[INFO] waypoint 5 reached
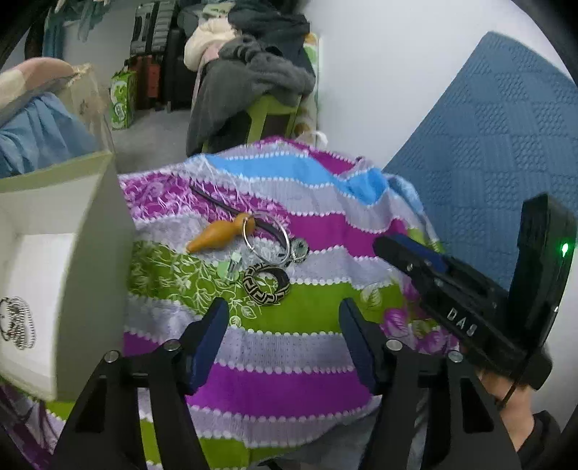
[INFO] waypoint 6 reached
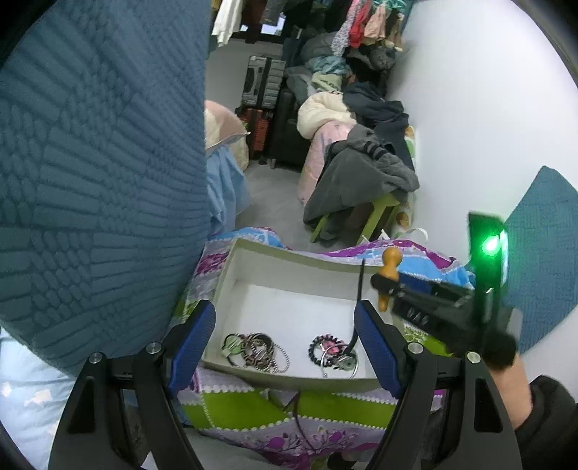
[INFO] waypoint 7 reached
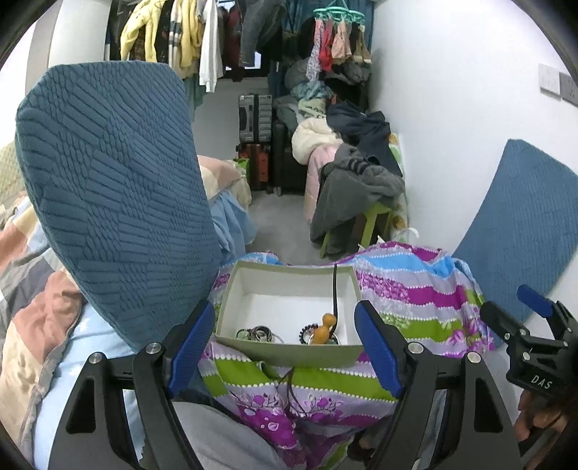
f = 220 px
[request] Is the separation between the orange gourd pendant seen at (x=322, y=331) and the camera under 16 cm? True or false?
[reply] False.
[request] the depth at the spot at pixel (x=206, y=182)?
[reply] 54.3 cm.
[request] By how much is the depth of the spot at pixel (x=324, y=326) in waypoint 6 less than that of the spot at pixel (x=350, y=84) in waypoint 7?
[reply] 97.8 cm.
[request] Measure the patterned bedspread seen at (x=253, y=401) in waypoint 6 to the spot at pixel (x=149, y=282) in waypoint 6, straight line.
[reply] 17.2 cm.
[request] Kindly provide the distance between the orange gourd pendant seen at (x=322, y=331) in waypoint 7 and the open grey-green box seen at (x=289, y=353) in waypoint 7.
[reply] 9.2 cm.
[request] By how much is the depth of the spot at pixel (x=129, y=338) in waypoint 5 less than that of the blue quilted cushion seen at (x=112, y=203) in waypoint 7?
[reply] 5.1 cm.
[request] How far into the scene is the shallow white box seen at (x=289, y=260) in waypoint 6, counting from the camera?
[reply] 32.7 cm.
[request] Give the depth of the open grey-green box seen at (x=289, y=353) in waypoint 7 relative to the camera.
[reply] 32.9 cm.
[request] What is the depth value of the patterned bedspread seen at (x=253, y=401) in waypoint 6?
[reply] 18.7 cm.
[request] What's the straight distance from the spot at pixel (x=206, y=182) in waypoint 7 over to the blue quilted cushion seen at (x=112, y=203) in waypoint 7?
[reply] 35.7 cm.
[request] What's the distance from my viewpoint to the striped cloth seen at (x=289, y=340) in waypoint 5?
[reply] 20.2 cm.
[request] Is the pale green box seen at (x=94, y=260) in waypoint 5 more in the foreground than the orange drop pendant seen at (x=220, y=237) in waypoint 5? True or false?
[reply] True.
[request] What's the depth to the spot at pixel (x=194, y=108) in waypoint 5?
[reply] 68.9 cm.
